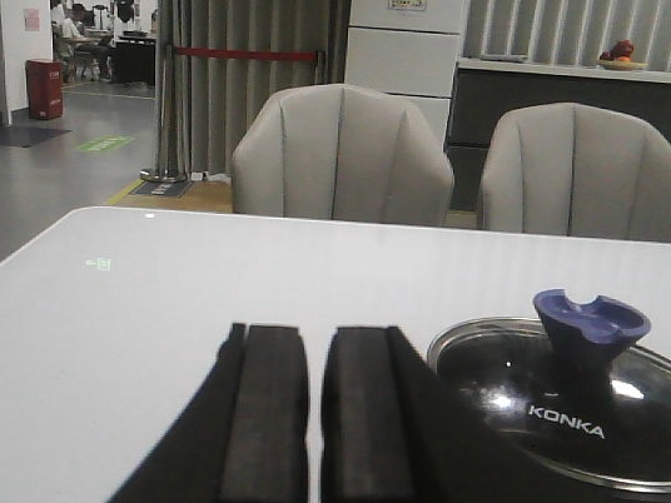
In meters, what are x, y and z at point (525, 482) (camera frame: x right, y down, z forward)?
(0.022, 0.027, 0.076)

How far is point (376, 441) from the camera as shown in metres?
0.089

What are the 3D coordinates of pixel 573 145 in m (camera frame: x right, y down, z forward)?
(0.541, -0.241, 1.408)

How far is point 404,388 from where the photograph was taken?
95 mm

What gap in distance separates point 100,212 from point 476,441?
0.873 metres

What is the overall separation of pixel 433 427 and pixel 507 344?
33.7 cm

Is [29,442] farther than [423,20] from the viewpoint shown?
No

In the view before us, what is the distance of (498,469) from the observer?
77mm

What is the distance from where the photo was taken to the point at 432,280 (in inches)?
29.12

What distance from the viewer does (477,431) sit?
85mm

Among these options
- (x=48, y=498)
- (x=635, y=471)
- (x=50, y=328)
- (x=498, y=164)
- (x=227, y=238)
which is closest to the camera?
(x=635, y=471)

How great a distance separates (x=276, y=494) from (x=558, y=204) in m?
1.428

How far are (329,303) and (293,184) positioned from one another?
0.763 metres

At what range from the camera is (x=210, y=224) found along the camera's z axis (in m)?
0.867

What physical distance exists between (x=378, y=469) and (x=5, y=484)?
14.68 inches

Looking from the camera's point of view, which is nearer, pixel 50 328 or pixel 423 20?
pixel 50 328

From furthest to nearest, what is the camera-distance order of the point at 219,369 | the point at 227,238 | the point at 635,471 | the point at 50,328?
the point at 227,238 → the point at 50,328 → the point at 635,471 → the point at 219,369

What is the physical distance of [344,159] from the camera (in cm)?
141.2

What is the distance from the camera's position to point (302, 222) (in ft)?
3.007

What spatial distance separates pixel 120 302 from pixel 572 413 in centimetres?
44.6

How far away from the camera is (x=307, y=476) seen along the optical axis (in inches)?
3.37

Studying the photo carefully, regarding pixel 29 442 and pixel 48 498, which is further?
pixel 29 442

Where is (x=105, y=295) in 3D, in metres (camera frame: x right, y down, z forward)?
(-0.235, 0.045, 0.626)
